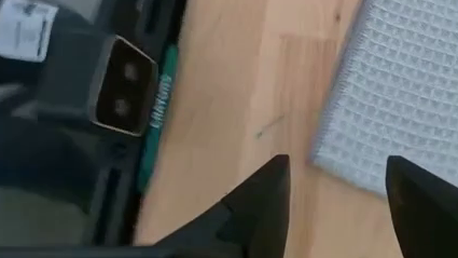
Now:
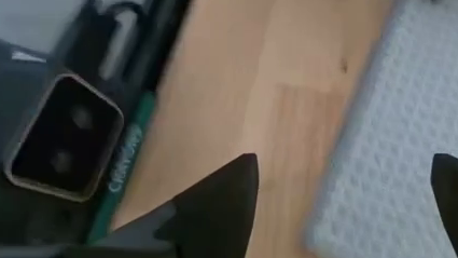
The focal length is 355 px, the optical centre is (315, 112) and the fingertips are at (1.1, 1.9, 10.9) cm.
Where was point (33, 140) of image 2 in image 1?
[103, 93]
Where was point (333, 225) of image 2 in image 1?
[332, 146]
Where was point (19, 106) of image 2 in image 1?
[90, 66]
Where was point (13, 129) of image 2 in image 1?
[89, 84]
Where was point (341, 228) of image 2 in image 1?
[338, 148]
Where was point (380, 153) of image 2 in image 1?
[368, 91]
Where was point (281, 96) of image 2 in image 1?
[286, 45]
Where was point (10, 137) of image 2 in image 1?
[88, 91]
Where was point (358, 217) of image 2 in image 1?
[352, 140]
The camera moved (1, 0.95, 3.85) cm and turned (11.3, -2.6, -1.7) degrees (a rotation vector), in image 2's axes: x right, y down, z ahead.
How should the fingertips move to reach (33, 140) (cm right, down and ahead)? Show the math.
Match in image 1: (103, 93)
Lens distortion: small
Without the rotation = (103, 93) rotated by (-11.3, 2.6, 1.7) degrees = (123, 157)
Shift in x = 123 - 33 = 90 px
Pixels from centre = 123 - 315 = -192 px
Depth = (focal length · move right - pixels from centre · move ahead) / shift = (355 · 1 - (-192) · 3.85) / 90 = (355 - (-739.2)) / 90 = 1094.2 / 90 = 12.2 cm
Right of the camera = (x - centre x) · depth / focal length = (33 - 315) · 12.2 / 355 = -9.7 cm
Down from the camera = (y - centre y) · depth / focal length = (140 - 112) · 12.2 / 355 = 1.0 cm
From the fingertips = (right, down, depth) - fingertips = (-9.7, 1.0, 12.2) - (1.1, 1.9, 10.9) = (-10.8, -0.9, 1.3) cm
Between the fingers? no
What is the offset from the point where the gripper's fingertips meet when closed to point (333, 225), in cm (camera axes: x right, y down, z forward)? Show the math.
Match in image 1: (332, 146)
Lens distortion: small
Without the rotation = (332, 146) rotated by (-11.3, 2.6, 1.7) degrees = (347, 220)
Shift in x = 347 - 333 = 14 px
Pixels from centre = 347 - 315 = 32 px
Depth = (focal length · move right - pixels from centre · move ahead) / shift = (355 · 1 - 32 · 3.85) / 14 = (355 - 123.2) / 14 = 231.8 / 14 = 16.6 cm
Right of the camera = (x - centre x) · depth / focal length = (333 - 315) · 16.6 / 355 = 0.8 cm
Down from the camera = (y - centre y) · depth / focal length = (225 - 112) · 16.6 / 355 = 5.3 cm
From the fingertips = (right, down, depth) - fingertips = (0.8, 5.3, 16.6) - (1.1, 1.9, 10.9) = (-0.3, 3.4, 5.7) cm
Between the fingers? no
